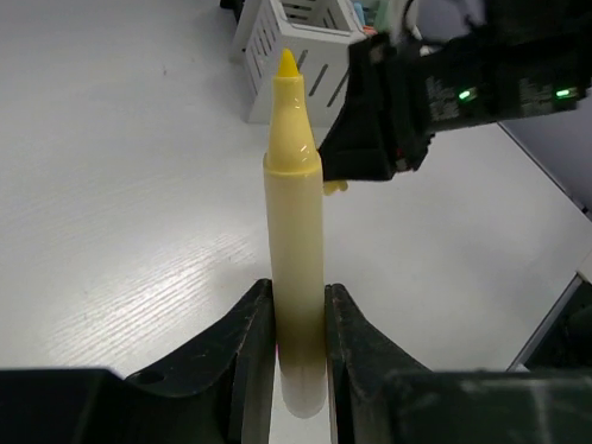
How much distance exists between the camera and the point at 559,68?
271mm

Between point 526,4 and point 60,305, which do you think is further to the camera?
point 60,305

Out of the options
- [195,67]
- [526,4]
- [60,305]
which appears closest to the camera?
[526,4]

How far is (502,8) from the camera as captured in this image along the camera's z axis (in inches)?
10.01

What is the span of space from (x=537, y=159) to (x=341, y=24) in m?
0.482

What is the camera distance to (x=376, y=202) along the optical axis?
55.6cm

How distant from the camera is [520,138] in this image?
2.648 feet

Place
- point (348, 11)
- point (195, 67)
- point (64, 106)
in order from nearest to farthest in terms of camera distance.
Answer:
point (64, 106) < point (348, 11) < point (195, 67)

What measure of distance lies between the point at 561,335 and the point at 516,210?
18.8 cm

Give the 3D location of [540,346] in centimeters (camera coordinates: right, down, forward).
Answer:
(28.4, 14.5, 51.9)

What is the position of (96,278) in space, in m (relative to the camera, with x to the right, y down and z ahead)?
(-0.165, 0.047, 0.392)

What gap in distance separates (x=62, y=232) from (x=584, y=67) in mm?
406

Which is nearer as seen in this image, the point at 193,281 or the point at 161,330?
the point at 161,330

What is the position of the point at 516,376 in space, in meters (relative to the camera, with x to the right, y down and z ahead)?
(0.016, 0.012, 0.033)

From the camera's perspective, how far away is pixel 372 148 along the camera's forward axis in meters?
0.341

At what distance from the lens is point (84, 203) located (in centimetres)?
42.5

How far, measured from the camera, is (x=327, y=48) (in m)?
0.489

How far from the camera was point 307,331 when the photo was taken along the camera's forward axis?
0.130 metres

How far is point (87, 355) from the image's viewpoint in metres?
0.357

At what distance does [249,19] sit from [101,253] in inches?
12.35

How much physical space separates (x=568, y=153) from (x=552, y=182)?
7.9 cm

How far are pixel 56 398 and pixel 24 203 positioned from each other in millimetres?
428

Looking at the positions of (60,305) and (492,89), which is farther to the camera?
(60,305)
